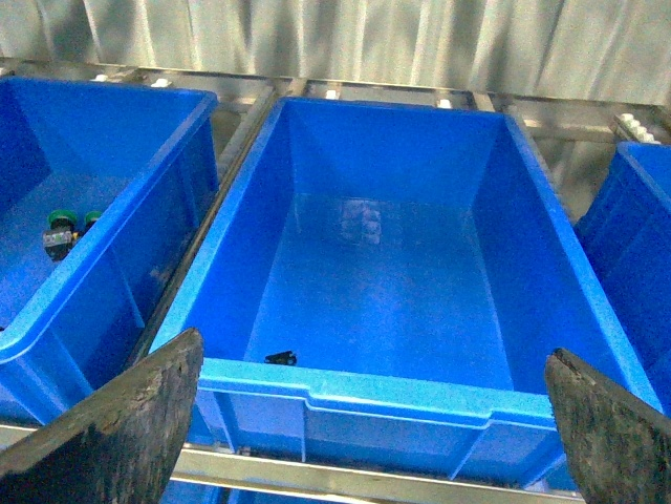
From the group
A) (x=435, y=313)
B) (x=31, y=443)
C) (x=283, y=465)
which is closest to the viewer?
(x=31, y=443)

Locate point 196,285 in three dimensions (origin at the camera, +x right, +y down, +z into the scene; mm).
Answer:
(-118, 23, 356)

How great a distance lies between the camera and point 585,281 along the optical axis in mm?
364

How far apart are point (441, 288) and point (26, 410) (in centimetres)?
48.8

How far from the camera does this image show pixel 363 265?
2.055 ft

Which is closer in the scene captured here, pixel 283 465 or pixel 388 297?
pixel 283 465

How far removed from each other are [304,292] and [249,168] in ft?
0.594

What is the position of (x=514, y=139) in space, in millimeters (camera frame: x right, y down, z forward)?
(252, -168, 585)

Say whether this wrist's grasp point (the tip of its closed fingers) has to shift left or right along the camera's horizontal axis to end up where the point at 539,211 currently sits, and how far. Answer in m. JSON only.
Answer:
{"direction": "right", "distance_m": 0.221}

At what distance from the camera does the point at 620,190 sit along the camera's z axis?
555mm

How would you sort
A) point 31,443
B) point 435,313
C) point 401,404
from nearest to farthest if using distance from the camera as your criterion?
point 31,443 → point 401,404 → point 435,313

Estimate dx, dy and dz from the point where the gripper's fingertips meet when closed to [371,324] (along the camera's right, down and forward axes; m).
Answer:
(0.038, 0.064, 0.438)

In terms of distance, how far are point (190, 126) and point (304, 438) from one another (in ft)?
1.338

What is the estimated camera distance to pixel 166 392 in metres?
0.082

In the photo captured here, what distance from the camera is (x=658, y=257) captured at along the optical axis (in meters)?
0.474

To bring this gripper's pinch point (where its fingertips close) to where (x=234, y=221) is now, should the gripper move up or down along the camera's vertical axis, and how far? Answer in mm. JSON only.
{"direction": "up", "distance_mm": 60}

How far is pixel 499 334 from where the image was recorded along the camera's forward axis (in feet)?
1.754

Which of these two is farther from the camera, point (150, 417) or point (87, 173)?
point (87, 173)

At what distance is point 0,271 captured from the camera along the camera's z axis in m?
0.577

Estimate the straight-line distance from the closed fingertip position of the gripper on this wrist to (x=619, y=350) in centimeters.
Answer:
29.5

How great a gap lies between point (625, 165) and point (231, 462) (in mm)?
590

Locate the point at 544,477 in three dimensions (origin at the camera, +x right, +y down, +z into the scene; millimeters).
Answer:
(187, 195, 370)

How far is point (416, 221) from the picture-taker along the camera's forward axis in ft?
2.348

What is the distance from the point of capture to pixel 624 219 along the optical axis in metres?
0.540

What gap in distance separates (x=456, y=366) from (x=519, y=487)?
0.487 feet

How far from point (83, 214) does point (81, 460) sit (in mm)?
730

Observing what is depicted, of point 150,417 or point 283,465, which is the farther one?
point 283,465
